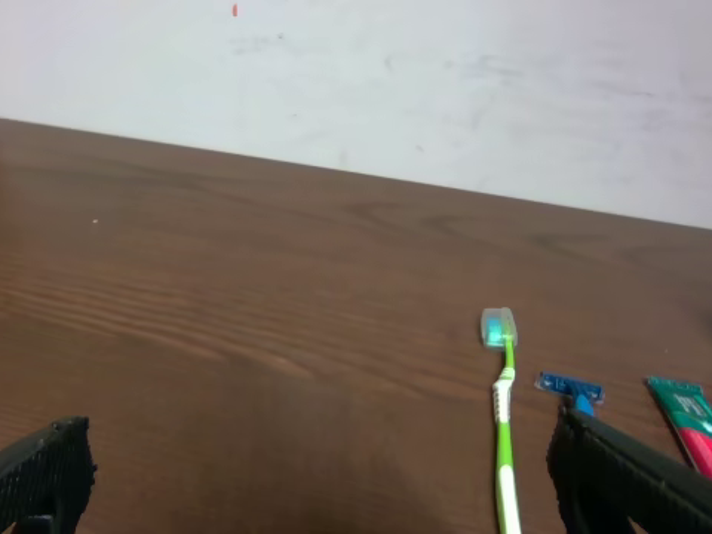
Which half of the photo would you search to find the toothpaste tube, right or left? Right
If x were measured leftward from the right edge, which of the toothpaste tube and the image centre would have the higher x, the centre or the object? The centre
